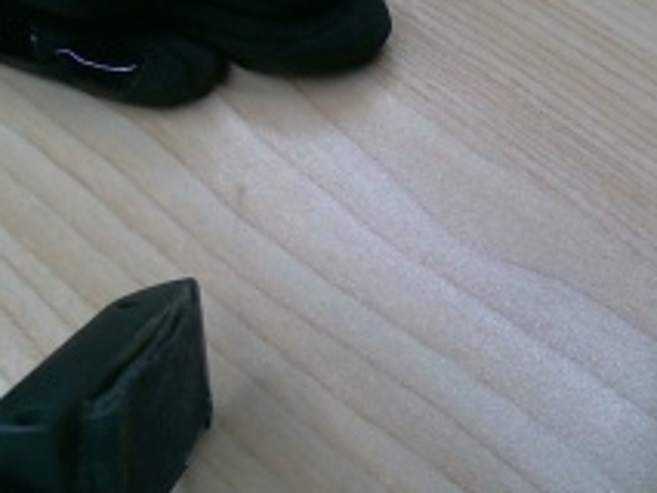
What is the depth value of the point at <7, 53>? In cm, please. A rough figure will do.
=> That's 14 cm.
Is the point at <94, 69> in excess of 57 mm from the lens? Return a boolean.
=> true
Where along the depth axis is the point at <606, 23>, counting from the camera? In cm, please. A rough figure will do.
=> Roughly 14 cm.
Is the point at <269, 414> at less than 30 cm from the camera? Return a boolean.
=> true
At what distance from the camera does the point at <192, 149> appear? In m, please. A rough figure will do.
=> Roughly 0.13 m.
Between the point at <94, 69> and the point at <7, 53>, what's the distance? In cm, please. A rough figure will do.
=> About 2 cm apart.
